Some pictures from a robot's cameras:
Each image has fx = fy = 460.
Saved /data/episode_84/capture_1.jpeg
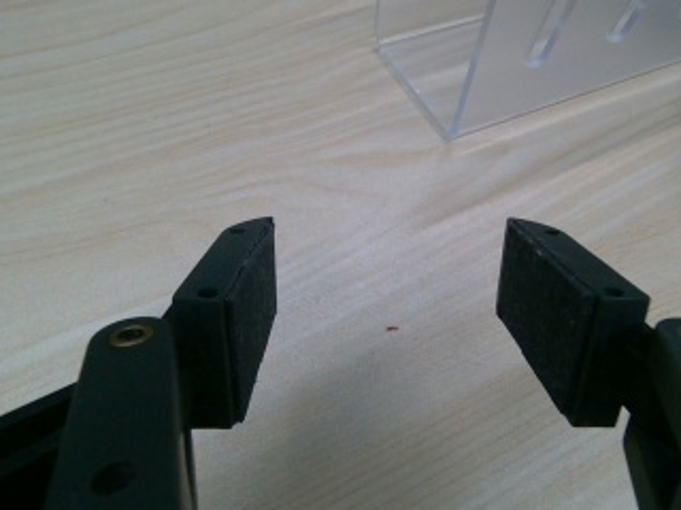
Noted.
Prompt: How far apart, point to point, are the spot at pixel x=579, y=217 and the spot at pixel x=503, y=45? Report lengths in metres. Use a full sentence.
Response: The segment joining the spot at pixel x=579, y=217 and the spot at pixel x=503, y=45 has a length of 0.07 metres.

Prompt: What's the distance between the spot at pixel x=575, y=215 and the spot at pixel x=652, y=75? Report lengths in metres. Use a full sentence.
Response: The estimated distance from the spot at pixel x=652, y=75 to the spot at pixel x=575, y=215 is 0.10 metres.

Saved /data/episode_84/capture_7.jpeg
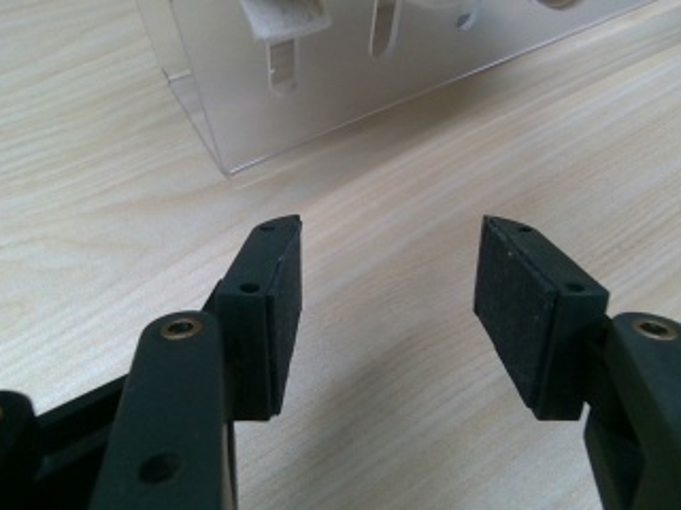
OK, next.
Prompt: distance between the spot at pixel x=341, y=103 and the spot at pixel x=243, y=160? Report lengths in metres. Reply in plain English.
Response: Straight-line distance, the spot at pixel x=341, y=103 to the spot at pixel x=243, y=160: 0.04 metres.

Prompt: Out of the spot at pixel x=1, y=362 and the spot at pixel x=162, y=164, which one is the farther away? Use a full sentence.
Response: In terms of distance to the camera, between the spot at pixel x=1, y=362 and the spot at pixel x=162, y=164 the larger belongs to the spot at pixel x=162, y=164.

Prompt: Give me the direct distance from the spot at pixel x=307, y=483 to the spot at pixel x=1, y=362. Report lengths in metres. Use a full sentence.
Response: The distance of the spot at pixel x=307, y=483 from the spot at pixel x=1, y=362 is about 0.10 metres.

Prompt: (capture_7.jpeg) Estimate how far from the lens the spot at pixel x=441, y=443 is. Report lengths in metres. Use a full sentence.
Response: From where the picture was taken, the spot at pixel x=441, y=443 is about 0.13 metres away.

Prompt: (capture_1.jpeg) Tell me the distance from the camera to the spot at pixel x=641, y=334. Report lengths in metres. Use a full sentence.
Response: Relative to the camera, the spot at pixel x=641, y=334 sits at a depth of 0.07 metres.

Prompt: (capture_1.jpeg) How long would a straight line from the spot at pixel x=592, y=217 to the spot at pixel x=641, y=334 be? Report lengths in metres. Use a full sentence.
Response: In the real scene, the spot at pixel x=592, y=217 and the spot at pixel x=641, y=334 are separated by 0.11 metres, point to point.

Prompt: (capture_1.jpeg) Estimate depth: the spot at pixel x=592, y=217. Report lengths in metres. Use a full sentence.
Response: The spot at pixel x=592, y=217 has a depth from the camera of 0.17 metres.

